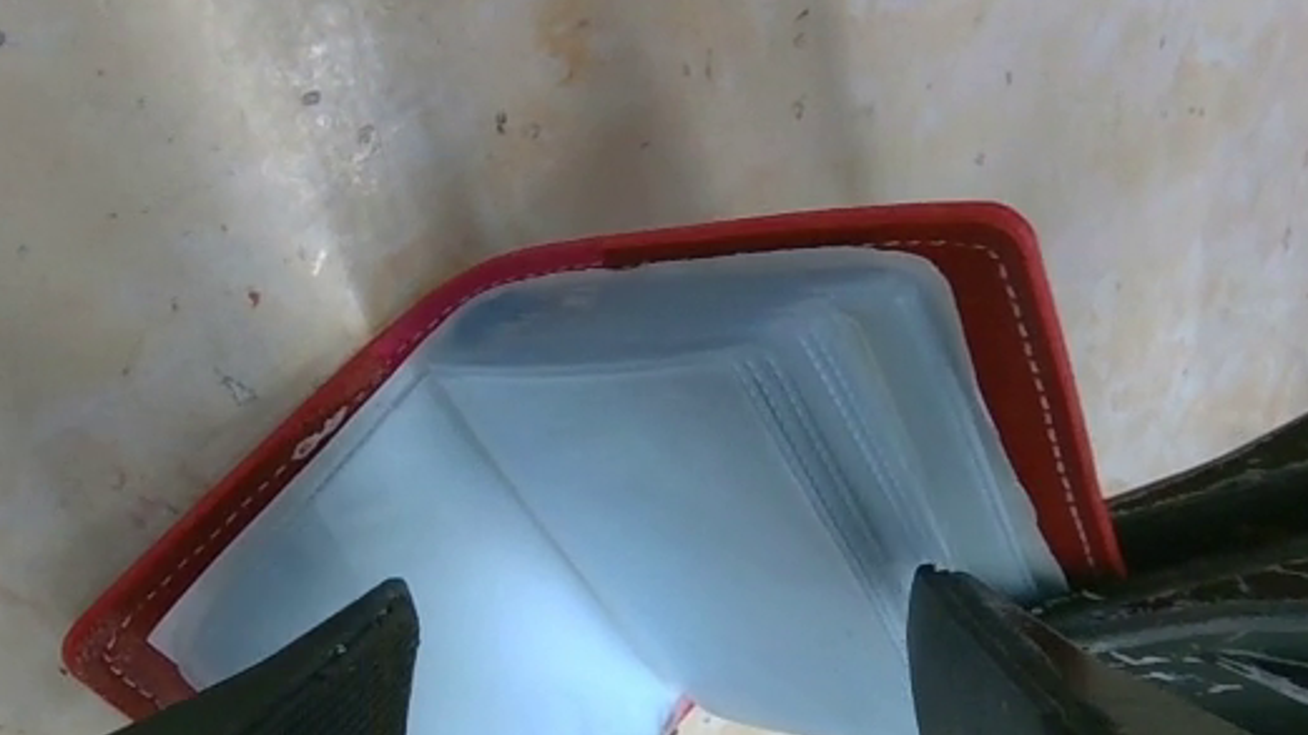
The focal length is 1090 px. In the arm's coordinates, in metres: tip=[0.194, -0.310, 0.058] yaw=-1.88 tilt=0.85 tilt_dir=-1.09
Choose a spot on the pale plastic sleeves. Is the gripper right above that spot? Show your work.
Pale plastic sleeves: at (601, 487)
Where the gripper would land: (588, 552)
Offset right in the image ≈ -0.002 m
Offset up in the image ≈ 0.012 m
Image right, in the arm's axes = (cos(yaw), sin(yaw)) = (cos(-1.88), sin(-1.88)) = (-0.304, -0.953)
Image up, in the arm's axes = (-sin(yaw), cos(yaw)) = (0.953, -0.304)
Move = offset right * image right + offset up * image up = -0.002 * (-0.304, -0.953) + 0.012 * (0.953, -0.304) = (0.012, -0.002) m
Goal = tip + move = (0.194, -0.310) + (0.012, -0.002) = (0.206, -0.312) m
Distance to move = sqrt(0.012^2 + (-0.002)^2) = 0.012 m
Lined up (within 0.02 m)? 0.012 < 0.02, so yes
